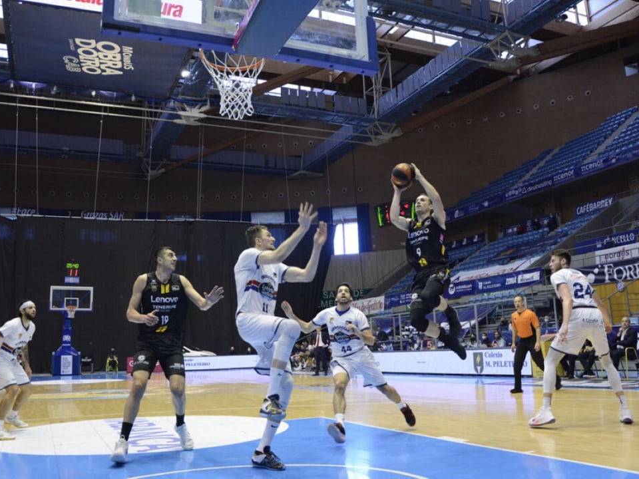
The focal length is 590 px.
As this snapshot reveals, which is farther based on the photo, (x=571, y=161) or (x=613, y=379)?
(x=571, y=161)

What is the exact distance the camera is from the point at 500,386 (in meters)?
12.8

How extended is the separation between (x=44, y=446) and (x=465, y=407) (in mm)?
5840

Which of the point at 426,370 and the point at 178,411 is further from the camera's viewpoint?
the point at 426,370

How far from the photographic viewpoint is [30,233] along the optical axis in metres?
28.4

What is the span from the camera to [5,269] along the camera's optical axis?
27810 millimetres

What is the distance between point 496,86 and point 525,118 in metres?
2.28

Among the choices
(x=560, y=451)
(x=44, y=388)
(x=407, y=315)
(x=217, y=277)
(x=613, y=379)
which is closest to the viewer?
(x=560, y=451)

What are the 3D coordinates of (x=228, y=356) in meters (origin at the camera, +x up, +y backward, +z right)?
(-5.61, -28.58, -4.36)

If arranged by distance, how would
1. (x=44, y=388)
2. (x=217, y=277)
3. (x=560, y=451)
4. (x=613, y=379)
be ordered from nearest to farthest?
(x=560, y=451), (x=613, y=379), (x=44, y=388), (x=217, y=277)

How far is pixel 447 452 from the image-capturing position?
5355mm

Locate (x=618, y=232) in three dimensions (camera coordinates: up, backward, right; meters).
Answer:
(0.25, -21.17, 10.76)

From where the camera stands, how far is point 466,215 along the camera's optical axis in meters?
30.1

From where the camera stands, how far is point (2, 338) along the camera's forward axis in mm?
7768

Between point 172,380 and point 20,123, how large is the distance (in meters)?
30.3

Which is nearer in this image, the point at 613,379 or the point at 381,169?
the point at 613,379

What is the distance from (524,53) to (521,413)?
16367mm

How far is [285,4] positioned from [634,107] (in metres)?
23.8

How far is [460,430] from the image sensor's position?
266 inches

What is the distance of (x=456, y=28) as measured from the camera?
20.9 meters

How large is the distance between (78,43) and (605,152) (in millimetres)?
20183

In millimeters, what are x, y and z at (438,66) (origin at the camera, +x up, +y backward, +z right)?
(6914, -23589, 4738)

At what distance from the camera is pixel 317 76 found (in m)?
30.2
